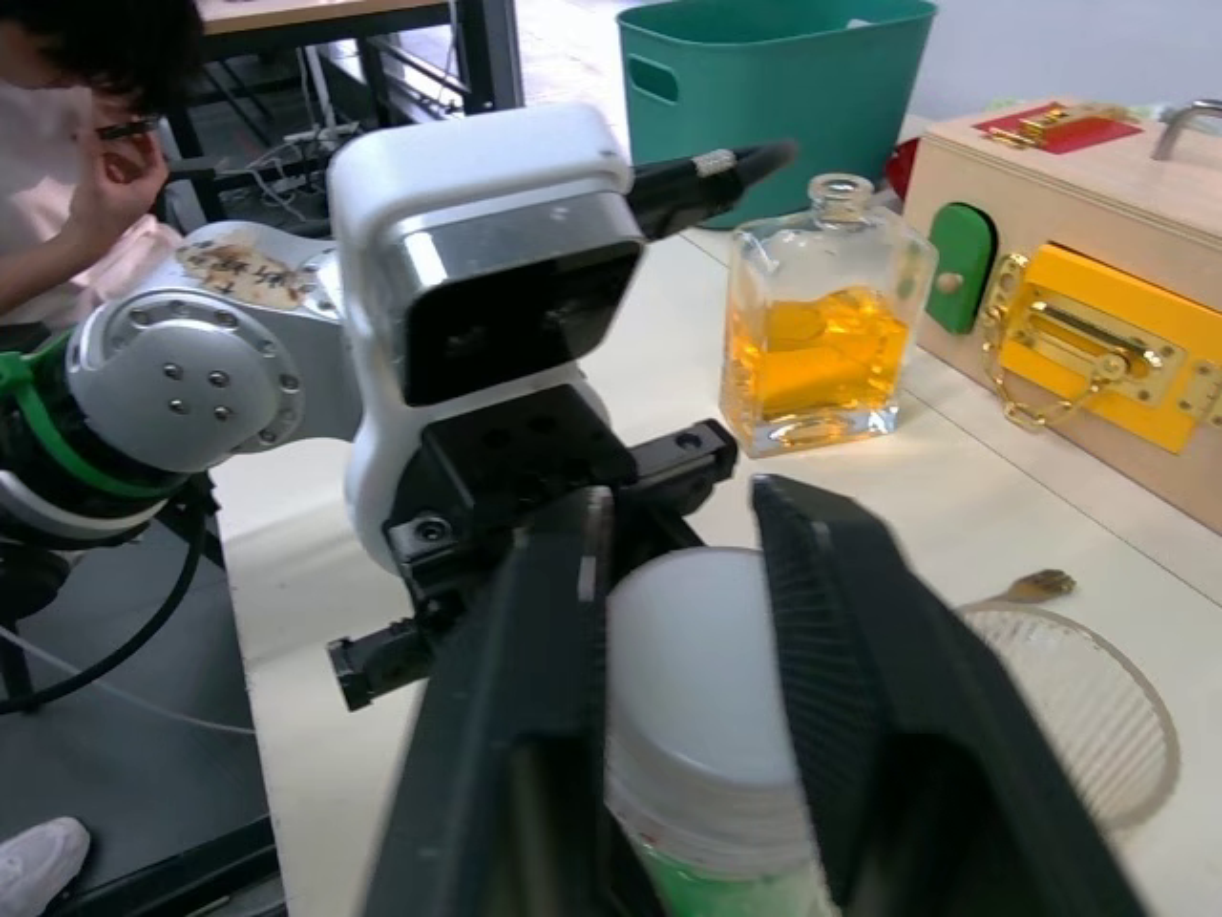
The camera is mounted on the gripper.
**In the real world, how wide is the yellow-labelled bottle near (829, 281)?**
approx. 96 millimeters

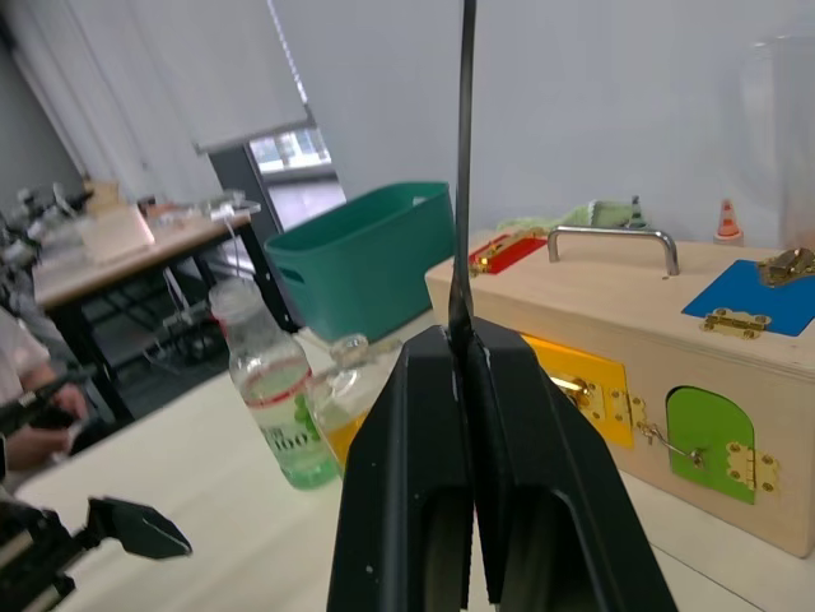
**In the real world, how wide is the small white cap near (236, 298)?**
approx. 39 millimeters

